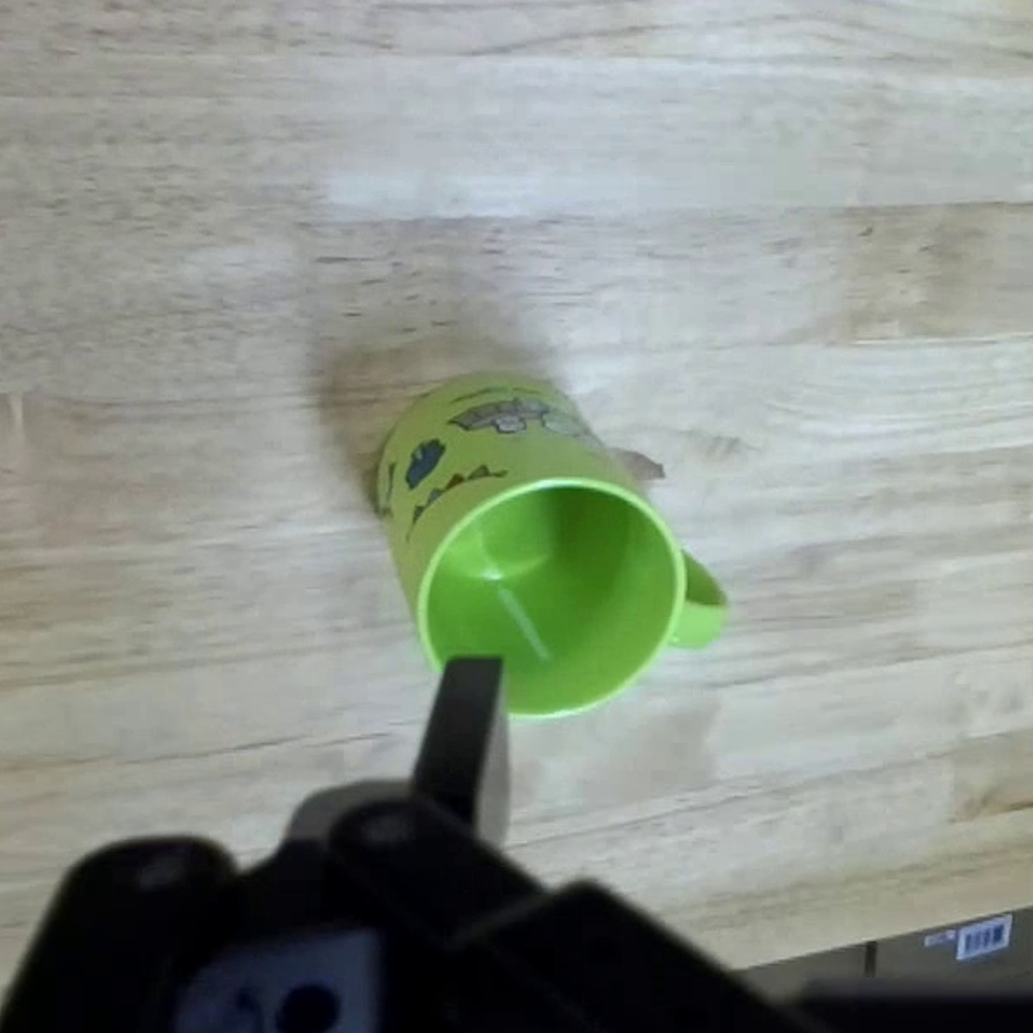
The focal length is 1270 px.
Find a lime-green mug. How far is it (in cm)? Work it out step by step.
Pixel: (551, 577)
Edge pixels: (405, 411), (624, 686)
Apparent span = √((624 − 405)² + (686 − 411)²) = 352 px
Physical span ≈ 12.3 cm
Distance = focal length × physical span ÷ apparent span = 1270 × 12.3 ÷ 352 = 44.4 cm
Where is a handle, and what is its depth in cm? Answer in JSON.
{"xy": [698, 624], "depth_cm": 43.4}
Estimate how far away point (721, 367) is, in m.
0.480
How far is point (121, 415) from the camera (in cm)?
42.1
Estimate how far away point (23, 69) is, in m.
0.368
